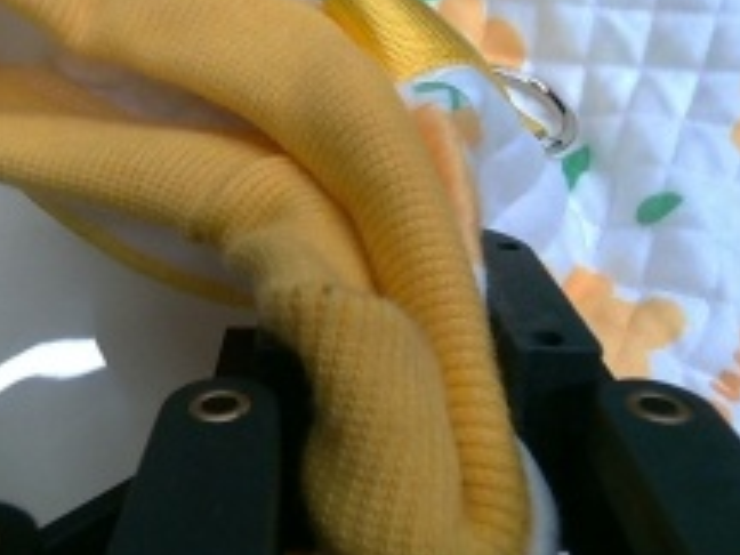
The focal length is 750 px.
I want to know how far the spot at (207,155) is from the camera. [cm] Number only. 9.1
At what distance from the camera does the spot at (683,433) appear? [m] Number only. 0.071
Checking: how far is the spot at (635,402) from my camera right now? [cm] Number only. 7.6
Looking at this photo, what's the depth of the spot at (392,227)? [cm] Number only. 8.6
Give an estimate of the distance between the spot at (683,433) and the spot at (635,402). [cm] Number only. 0.6
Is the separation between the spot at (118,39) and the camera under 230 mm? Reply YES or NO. YES.
